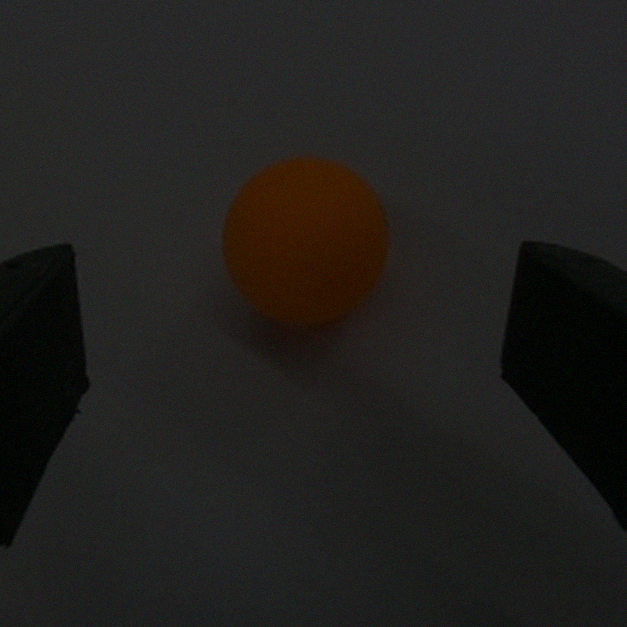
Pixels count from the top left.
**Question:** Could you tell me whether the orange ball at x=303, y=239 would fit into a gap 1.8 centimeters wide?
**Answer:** no

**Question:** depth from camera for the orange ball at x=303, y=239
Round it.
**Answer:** Estimated at 13 centimeters.

